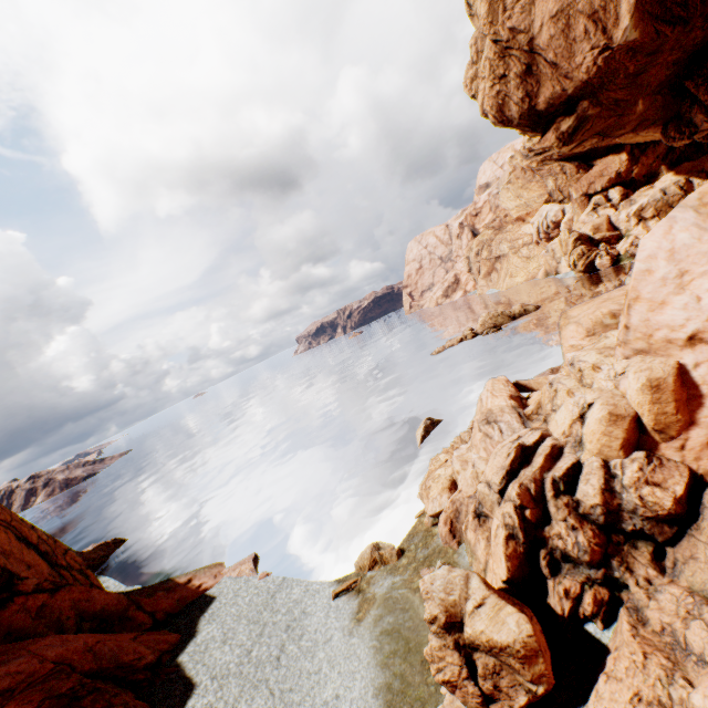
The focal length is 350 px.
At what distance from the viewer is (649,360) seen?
34.3 ft

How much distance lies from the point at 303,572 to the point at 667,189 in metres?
70.9

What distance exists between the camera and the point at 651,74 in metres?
29.2

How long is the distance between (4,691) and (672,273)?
81.9 ft

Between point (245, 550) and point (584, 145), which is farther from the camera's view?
point (584, 145)

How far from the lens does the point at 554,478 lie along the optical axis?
1154cm

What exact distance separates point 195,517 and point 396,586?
94.5ft

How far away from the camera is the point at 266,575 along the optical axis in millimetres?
21250

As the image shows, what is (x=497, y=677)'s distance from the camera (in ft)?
30.5

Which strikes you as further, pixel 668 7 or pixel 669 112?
pixel 669 112

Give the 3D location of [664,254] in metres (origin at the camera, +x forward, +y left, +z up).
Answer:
(9.84, -8.62, 2.75)

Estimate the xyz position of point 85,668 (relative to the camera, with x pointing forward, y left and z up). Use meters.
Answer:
(13.76, 10.43, -12.23)

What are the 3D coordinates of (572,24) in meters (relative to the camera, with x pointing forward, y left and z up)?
(27.59, -17.03, 25.65)

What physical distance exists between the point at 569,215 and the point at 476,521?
73.1 metres

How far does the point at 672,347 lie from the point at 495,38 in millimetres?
37108

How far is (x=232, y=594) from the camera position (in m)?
20.1

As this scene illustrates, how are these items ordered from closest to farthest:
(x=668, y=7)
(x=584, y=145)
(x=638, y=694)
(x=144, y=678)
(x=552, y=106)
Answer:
(x=638, y=694) < (x=144, y=678) < (x=668, y=7) < (x=552, y=106) < (x=584, y=145)

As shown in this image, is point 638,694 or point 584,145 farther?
point 584,145

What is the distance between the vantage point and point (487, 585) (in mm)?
10289

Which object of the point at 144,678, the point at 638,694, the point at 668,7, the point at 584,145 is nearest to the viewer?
the point at 638,694

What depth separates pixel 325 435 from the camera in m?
42.3

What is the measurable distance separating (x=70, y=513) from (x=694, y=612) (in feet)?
308

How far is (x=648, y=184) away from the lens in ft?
201
